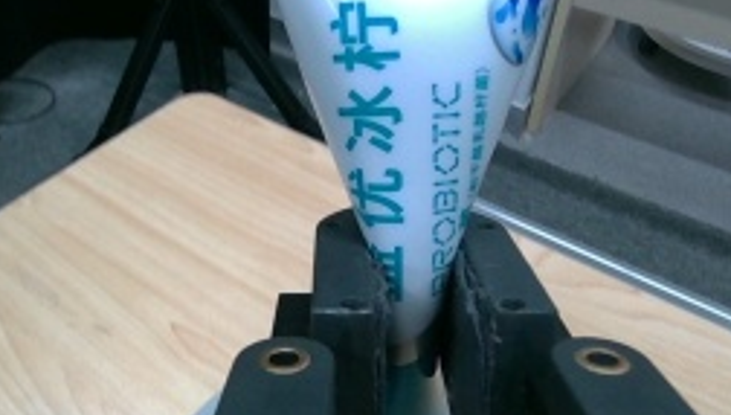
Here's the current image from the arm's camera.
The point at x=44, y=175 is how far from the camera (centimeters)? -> Approximately 129.6 centimeters.
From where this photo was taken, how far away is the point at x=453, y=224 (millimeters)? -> Approximately 84 millimeters.
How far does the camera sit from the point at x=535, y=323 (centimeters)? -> Approximately 7.5 centimeters.
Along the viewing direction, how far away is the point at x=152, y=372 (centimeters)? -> Approximately 32.8 centimeters.
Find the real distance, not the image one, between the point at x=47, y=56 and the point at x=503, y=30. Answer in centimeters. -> Approximately 180.0 centimeters.
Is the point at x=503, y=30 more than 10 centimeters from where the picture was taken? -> No.
